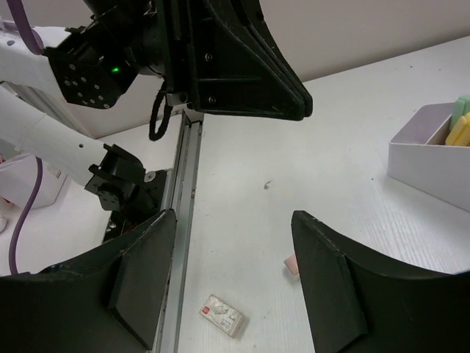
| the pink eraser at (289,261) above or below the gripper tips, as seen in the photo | below |
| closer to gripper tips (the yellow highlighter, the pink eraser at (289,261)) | the pink eraser |
